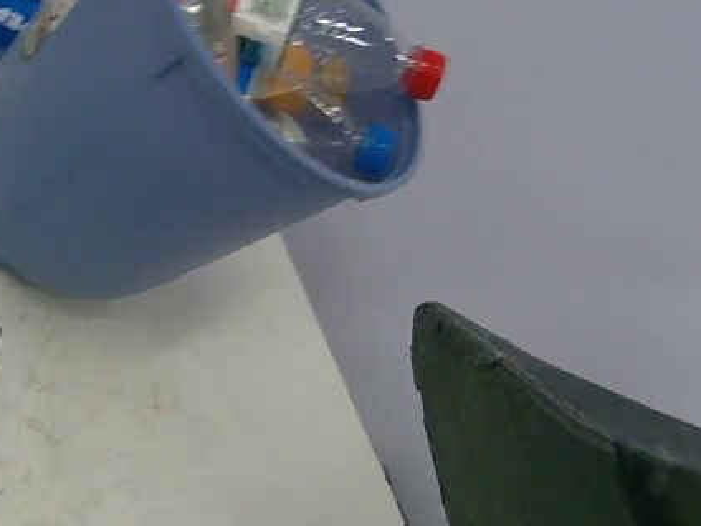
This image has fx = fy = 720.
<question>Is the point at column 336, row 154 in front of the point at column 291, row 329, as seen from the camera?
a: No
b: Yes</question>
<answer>b</answer>
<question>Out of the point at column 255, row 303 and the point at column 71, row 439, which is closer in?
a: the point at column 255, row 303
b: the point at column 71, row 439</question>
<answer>b</answer>
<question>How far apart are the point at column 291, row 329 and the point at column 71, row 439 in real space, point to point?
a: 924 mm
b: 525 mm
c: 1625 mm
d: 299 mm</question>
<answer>d</answer>
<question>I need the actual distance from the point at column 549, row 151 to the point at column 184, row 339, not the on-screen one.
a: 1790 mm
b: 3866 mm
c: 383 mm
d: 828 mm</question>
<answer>c</answer>
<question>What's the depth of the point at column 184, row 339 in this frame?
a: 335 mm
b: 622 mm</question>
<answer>b</answer>
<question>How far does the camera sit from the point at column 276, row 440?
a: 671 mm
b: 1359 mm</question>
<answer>a</answer>
